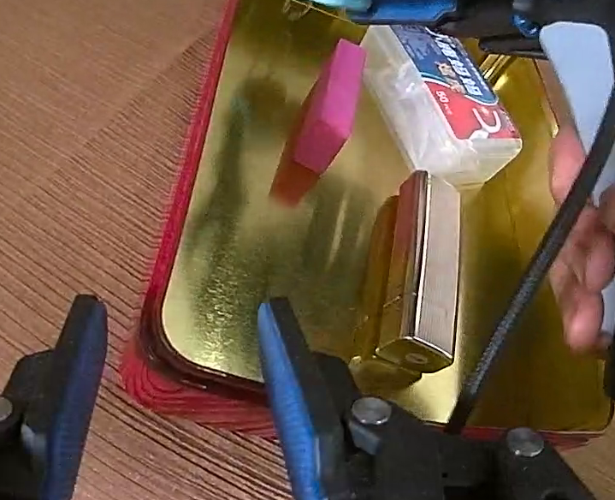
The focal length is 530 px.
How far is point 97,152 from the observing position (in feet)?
0.661

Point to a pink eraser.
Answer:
(326, 116)

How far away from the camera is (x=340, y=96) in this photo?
20.4 centimetres

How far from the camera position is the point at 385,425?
0.274 feet

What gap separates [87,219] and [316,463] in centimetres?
14.6

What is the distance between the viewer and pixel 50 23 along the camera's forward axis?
22.1 centimetres

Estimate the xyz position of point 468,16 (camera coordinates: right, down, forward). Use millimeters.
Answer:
(63, -81, 172)

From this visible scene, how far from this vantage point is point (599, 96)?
0.124m

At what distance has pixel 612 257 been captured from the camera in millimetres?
137

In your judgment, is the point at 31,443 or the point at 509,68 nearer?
the point at 31,443

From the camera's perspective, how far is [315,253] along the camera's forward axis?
0.215 m

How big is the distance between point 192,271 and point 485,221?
6.31 inches

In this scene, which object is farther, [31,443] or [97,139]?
[97,139]

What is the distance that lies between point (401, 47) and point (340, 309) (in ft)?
0.391

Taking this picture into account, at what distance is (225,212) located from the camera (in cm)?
20.5

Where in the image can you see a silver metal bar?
(430, 267)

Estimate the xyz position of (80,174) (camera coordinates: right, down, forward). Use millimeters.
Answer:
(-91, -29, 195)

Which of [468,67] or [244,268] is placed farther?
[468,67]

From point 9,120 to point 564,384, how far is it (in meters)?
0.267
